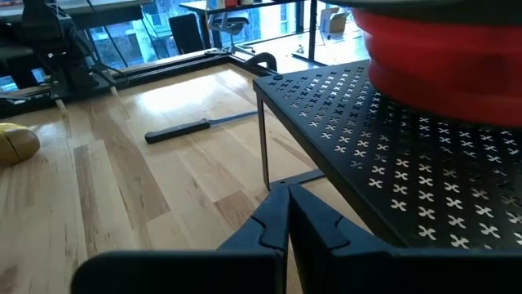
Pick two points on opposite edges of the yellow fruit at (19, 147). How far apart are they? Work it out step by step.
Actual size ≈ 5.7 cm
Opposite edges: (19, 125), (19, 162)
Apparent size = 162 - 125 = 37 px
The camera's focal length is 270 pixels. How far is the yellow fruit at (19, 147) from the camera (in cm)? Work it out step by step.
Depth = focal length · actual size / apparent size = 270 · 5.7 / 37 = 41.6 cm
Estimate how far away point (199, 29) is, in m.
3.15
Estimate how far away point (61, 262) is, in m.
0.26
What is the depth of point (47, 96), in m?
0.57
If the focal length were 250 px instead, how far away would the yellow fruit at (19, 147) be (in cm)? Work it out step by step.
Depth = focal length · actual size / apparent size = 250 · 5.7 / 37 = 38.5 cm
